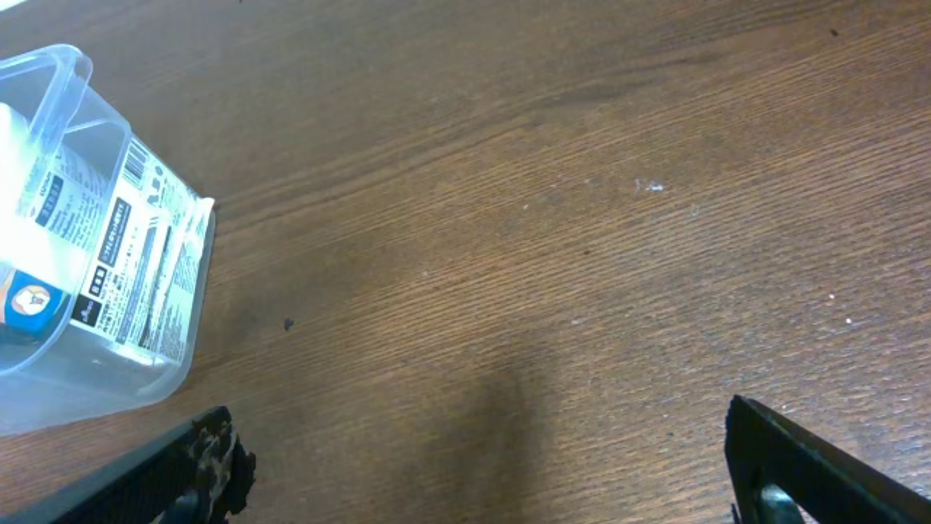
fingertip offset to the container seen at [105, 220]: left: 13.8 centimetres, up: 1.0 centimetres and forward: 9.8 centimetres
